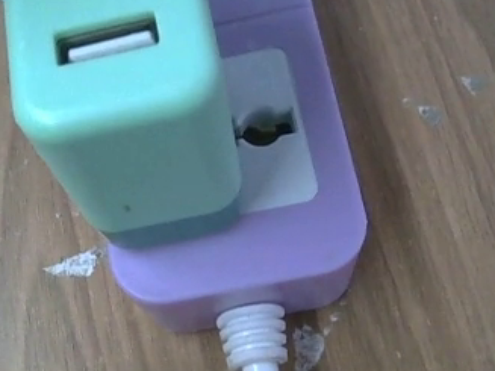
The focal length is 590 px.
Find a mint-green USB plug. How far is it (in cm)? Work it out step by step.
Location: (120, 102)
Endpoints: (12, 87), (215, 46)
Size in pixels = √((215 - 12)² + (87 - 46)²) = 207 px
True size ≈ 2.4 cm
Distance from the camera = focal length × true size / size in pixels = 590 × 2.4 / 207 = 6.8 cm
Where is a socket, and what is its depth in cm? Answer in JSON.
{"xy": [288, 253], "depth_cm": 10.8}
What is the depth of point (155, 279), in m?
0.109
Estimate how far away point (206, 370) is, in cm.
13.7
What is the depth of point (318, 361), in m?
0.137
